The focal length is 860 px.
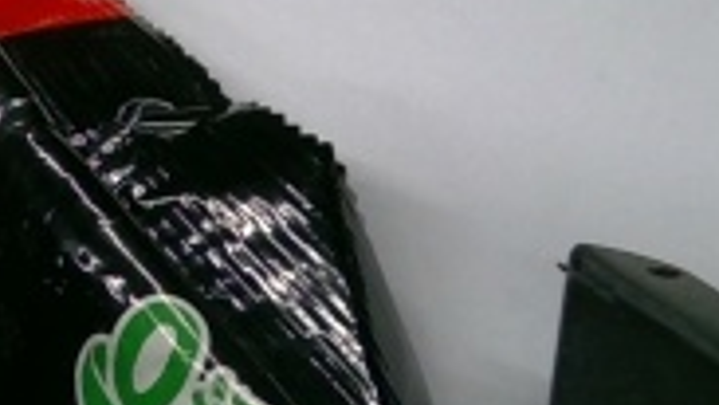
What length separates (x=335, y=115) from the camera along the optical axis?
0.147m

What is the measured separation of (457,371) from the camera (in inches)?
4.75

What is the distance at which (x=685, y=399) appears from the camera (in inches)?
3.14

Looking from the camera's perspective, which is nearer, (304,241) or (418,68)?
(304,241)

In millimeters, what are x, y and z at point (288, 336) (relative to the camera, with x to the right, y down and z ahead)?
(-8, 14, 92)

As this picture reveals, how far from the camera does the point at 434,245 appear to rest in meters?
0.131

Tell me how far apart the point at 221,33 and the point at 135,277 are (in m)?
0.077

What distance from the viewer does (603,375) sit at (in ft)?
0.298

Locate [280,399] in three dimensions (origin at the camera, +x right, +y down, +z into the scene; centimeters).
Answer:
(-0.8, 2.0, 8.6)

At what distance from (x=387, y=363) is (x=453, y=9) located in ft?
0.268

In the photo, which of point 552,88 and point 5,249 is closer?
point 5,249

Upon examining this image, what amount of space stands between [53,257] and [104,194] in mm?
10

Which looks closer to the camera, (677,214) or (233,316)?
(233,316)

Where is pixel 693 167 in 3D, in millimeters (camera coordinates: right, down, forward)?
(48, -5, 136)

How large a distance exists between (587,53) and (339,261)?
68 millimetres

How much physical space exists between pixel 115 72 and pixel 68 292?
40 millimetres

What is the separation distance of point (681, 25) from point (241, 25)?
74 millimetres

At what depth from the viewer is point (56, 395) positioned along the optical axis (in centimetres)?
9.0

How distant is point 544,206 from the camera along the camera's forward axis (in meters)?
0.134

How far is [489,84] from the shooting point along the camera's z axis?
147 millimetres

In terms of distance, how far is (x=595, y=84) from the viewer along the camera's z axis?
146mm
